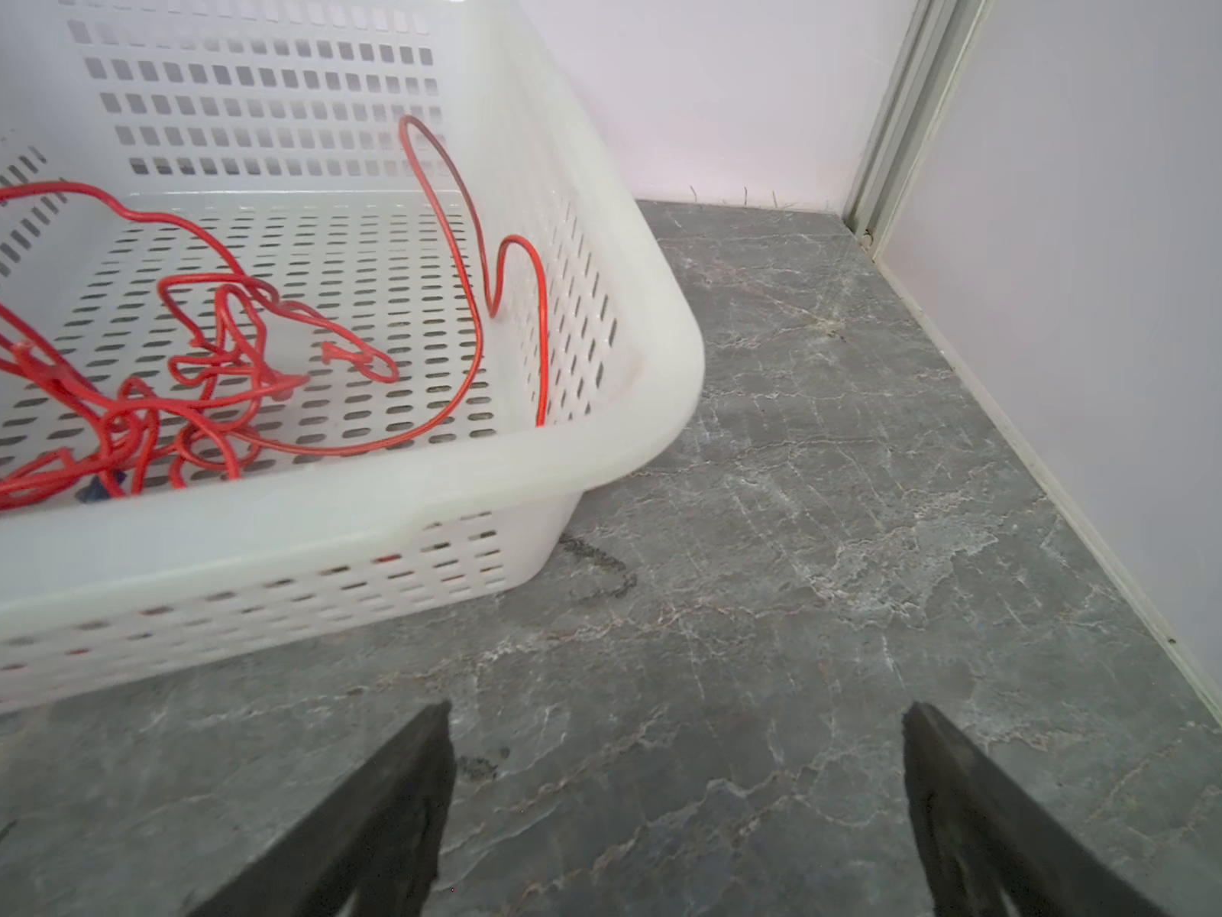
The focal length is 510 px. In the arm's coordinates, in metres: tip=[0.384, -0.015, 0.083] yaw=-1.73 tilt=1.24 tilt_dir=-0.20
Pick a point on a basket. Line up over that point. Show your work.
Basket: pixel (223, 109)
Going straight down, the gripper lands at: (643, 819)
Offset right in the picture ≈ -0.245 m
Offset up in the picture ≈ 0.292 m
Picture right, in the arm's axes = (cos(yaw), sin(yaw)) = (cos(-1.73), sin(-1.73)) = (-0.159, -0.987)
Picture up, in the arm's axes = (-sin(yaw), cos(yaw)) = (0.987, -0.159)
Move = offset right × picture right + offset up × picture up = -0.245 × (-0.159, -0.987) + 0.292 × (0.987, -0.159) = (0.327, 0.195) m
Goal = tip + move = (0.384, -0.015) + (0.327, 0.195) = (0.711, 0.180) m
Distance to move = √(0.327² + 0.195²) = 0.381 m
Lined up before the move (within 0.02 m)? 0.381 ≥ 0.02, so no
